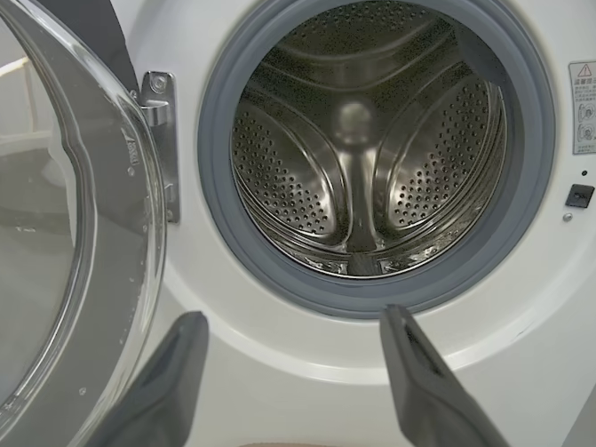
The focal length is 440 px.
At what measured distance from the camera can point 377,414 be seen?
48.4cm

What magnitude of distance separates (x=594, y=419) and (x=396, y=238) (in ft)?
1.860

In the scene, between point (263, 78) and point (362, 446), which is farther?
point (362, 446)

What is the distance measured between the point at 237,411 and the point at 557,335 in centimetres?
35.1

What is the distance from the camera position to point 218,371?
0.468 meters

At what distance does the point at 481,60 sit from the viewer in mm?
353

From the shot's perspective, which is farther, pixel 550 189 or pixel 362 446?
pixel 362 446

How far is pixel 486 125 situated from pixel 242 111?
0.217 meters

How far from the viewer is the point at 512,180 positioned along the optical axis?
0.390m

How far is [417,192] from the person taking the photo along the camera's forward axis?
435mm

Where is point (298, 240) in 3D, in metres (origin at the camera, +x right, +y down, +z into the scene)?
(0.001, 0.019, 0.456)

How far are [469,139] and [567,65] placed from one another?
0.093 meters

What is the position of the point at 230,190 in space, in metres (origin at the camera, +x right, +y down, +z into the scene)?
(-0.061, -0.029, 0.400)

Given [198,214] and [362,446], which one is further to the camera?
[362,446]

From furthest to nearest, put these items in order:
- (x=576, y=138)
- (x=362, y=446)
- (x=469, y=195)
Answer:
(x=362, y=446)
(x=469, y=195)
(x=576, y=138)

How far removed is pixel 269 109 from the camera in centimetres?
40.6

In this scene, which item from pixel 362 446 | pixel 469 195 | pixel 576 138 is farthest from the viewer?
pixel 362 446

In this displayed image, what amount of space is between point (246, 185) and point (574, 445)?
0.664m

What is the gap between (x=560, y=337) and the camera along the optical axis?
1.409ft

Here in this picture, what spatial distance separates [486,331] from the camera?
447 mm

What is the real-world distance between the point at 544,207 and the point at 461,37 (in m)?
0.170

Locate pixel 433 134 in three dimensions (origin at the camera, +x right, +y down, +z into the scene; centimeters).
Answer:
(12.7, -8.2, 41.0)

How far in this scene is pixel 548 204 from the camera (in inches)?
15.44
